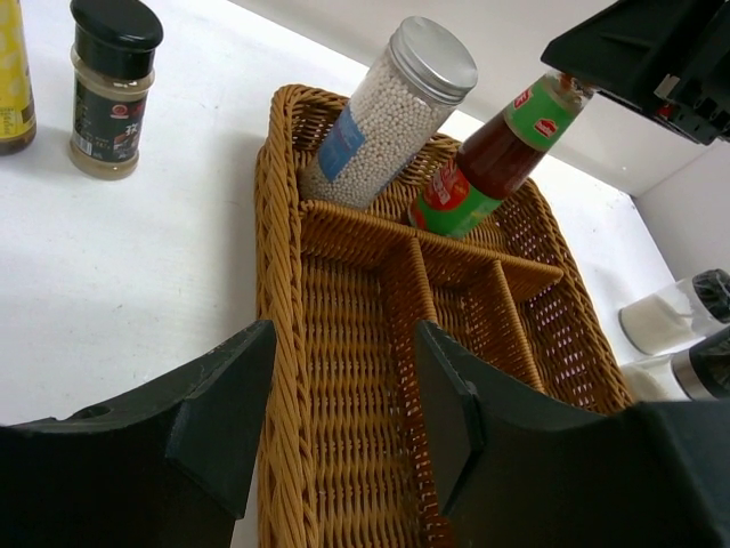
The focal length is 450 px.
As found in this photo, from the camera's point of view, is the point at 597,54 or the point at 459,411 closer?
the point at 459,411

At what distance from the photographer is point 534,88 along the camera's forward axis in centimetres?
28.4

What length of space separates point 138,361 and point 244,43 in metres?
0.341

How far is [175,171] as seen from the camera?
1.051 ft

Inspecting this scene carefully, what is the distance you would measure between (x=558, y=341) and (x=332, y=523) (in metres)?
0.263

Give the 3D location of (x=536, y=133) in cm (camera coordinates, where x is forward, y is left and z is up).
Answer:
(28.6, -11.7, 9.5)

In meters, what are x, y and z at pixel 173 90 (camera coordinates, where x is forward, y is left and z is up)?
(0.359, 0.149, 0.154)

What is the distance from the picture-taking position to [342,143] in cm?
30.5

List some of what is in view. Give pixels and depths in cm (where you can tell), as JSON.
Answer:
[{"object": "silver-lidded clear shaker", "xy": [375, 126]}, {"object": "green-red sauce bottle", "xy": [491, 161], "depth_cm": 30.7}]

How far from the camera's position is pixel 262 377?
0.137m

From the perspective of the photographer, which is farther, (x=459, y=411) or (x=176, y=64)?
(x=176, y=64)

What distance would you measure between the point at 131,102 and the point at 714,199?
869mm

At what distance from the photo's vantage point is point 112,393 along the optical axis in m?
0.230

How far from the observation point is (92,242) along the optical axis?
0.265 m

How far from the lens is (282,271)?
9.64 inches

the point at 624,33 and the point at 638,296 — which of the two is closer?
the point at 624,33

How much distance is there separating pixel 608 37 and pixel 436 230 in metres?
0.164

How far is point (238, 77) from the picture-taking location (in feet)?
1.343
